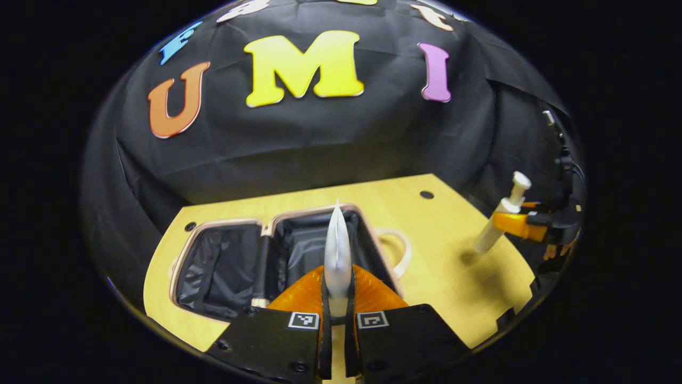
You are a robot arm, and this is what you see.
| Distance (the wooden table seen at column 448, row 267, the white tube seen at column 338, row 250) (centimetres) | 34.7 |
| point-to-point distance the point at column 268, row 136–the point at column 385, row 123 (centimetres) | 35.3 |
| direct distance the point at column 406, row 270–the point at column 370, row 302 (centimetres) | 29.1 |
| the white tube seen at column 338, row 250 depth from viewpoint (centimetres) | 10.7 |
| the wooden table seen at column 448, row 267 z distance from camera (centimetres) | 29.6 |
| the point at column 226, row 246 distance to camera (centimetres) | 29.5 |
| the point at column 400, row 196 camera range (centimetres) | 53.3 |
| the point at column 467, row 182 camera range (centimetres) | 64.3 |
